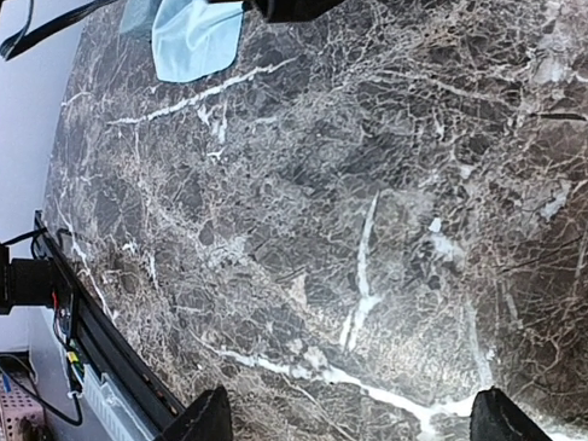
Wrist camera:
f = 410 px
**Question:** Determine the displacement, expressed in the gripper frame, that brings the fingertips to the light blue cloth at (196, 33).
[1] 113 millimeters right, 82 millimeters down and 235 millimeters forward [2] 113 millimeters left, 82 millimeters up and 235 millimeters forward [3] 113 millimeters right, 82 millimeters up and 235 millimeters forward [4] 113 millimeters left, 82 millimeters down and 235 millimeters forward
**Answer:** 2

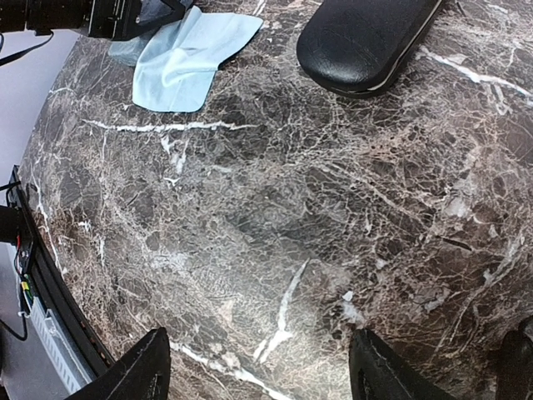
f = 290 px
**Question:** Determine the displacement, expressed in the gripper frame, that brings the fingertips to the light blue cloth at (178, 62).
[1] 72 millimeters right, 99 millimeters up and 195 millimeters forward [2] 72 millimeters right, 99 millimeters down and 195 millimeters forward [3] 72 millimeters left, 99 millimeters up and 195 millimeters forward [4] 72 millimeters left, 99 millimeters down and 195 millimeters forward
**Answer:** 3

